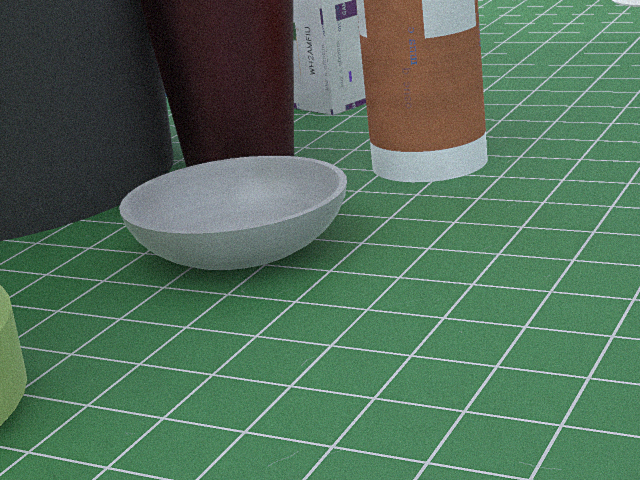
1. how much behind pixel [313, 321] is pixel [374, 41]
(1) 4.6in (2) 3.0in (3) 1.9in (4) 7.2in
(1)
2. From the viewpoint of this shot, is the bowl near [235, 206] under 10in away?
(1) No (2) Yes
(1)
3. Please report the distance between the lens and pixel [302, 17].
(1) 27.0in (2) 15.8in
(1)
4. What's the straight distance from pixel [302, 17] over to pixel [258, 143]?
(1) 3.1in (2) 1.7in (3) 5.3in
(3)
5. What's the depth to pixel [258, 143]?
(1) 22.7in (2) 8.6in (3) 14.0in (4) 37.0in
(1)
